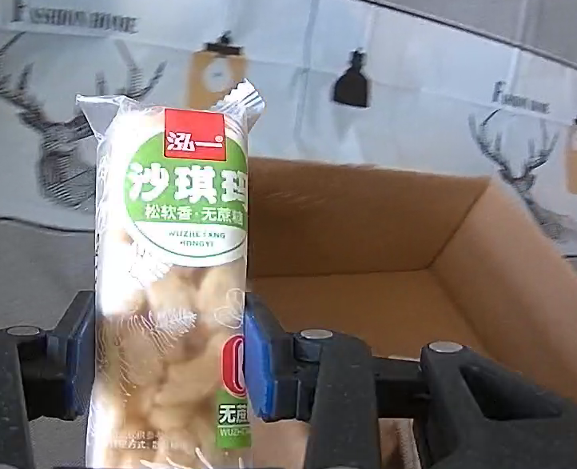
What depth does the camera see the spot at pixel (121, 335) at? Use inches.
5.2 inches
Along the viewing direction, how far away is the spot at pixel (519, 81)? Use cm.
79.1 centimeters
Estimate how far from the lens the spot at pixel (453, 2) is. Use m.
0.694 meters
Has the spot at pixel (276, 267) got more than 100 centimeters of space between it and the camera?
no
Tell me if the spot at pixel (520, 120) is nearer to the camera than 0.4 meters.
no
